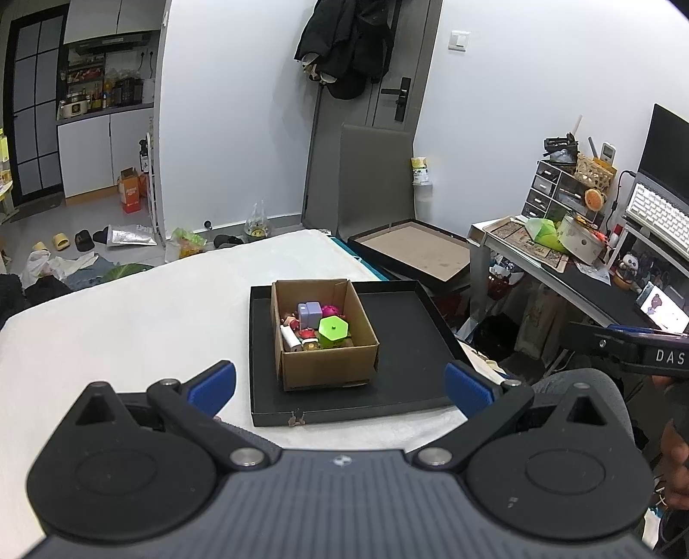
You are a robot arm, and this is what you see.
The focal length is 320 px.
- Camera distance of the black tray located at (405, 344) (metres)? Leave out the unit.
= 0.68
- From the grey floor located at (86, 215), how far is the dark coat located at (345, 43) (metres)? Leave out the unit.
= 2.22
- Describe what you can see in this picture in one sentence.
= A small cardboard box of colourful objects sits on a black tray on a white surface in front of my gripper, with a cluttered desk on the right, coats hanging on a door and a kitchen area in the background.
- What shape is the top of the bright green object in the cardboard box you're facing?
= A hexagon
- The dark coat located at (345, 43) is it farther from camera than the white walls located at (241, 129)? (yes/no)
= no
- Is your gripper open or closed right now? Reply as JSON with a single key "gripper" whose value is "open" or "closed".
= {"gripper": "open"}
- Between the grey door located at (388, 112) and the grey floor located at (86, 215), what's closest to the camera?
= grey door
